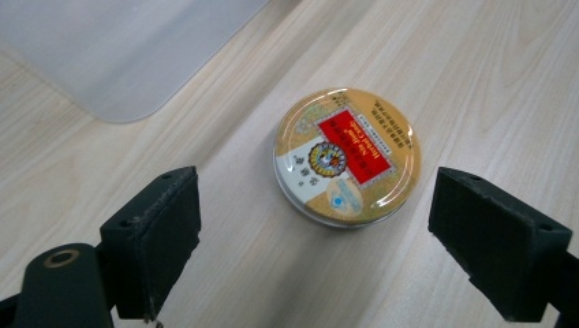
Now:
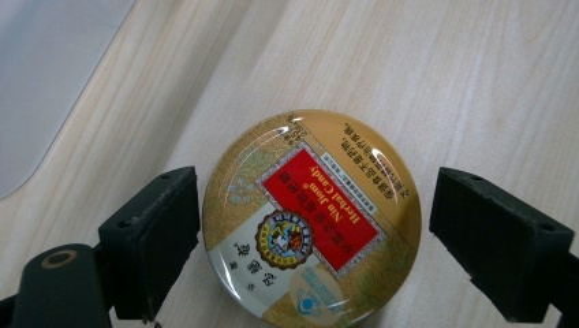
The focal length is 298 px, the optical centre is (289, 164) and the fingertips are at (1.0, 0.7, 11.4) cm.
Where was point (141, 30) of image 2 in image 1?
[245, 40]
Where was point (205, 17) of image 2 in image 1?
[293, 33]
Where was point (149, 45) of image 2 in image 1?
[249, 49]
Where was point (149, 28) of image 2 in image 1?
[251, 39]
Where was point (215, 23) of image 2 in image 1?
[298, 39]
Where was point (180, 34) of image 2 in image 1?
[272, 44]
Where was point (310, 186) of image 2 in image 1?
[348, 131]
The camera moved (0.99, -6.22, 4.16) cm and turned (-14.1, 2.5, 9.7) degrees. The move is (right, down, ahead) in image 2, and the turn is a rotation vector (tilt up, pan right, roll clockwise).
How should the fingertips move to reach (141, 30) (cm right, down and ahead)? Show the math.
Same point in image 1: (245, 40)
Lens distortion: small
Corrected for the turn = (245, 40) rotated by (14.1, -2.5, -9.7) degrees = (194, -47)
Shift in y = -47 - 30 = -77 px
Pixels from centre = -47 - 164 = -211 px
Depth = (focal length * move down - pixels from centre * move ahead) / shift = (298 * (-6.22) - (-211) * 4.16) / (-77) = (-1853.56 - (-877.76)) / (-77) = -975.8 / (-77) = 12.7 cm
Right of the camera = (x - centre x) * depth / focal length = (141 - 289) * 12.7 / 298 = -6.3 cm
Down from the camera = (y - centre y) * depth / focal length = (30 - 164) * 12.7 / 298 = -5.7 cm
Offset = (right, down, depth) - fingertips = (-6.3, -5.7, 12.7) - (1.0, 0.7, 11.4) = (-7.3, -6.4, 1.3) cm
Would the fingertips close on that exact spot? no
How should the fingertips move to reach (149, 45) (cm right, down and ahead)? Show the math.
Same point in image 1: (249, 49)
Lens distortion: small
Corrected for the turn = (249, 49) rotated by (14.1, -2.5, -9.7) degrees = (201, -36)
Shift in y = -36 - 45 = -81 px
Pixels from centre = -36 - 164 = -200 px
Depth = (focal length * move down - pixels from centre * move ahead) / shift = (298 * (-6.22) - (-200) * 4.16) / (-81) = (-1853.56 - (-832)) / (-81) = -1021.56 / (-81) = 12.6 cm
Right of the camera = (x - centre x) * depth / focal length = (149 - 289) * 12.6 / 298 = -5.9 cm
Down from the camera = (y - centre y) * depth / focal length = (45 - 164) * 12.6 / 298 = -5.0 cm
Offset = (right, down, depth) - fingertips = (-5.9, -5.0, 12.6) - (1.0, 0.7, 11.4) = (-6.9, -5.7, 1.2) cm
Would the fingertips close on that exact spot? no
